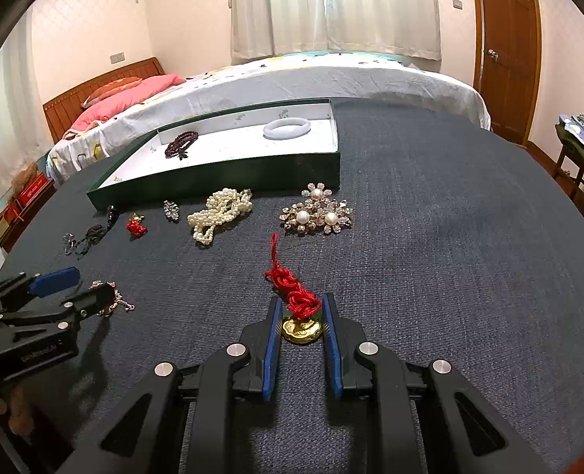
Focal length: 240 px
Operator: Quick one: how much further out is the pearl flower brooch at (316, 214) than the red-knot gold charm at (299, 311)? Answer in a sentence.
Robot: Depth difference is 5.1 centimeters.
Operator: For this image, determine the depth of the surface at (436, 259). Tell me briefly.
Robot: 14.0 centimeters from the camera.
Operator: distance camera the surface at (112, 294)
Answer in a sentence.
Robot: It's roughly 14.5 centimeters from the lens.
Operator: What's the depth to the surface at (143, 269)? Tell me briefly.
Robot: Maybe 17.1 centimeters.
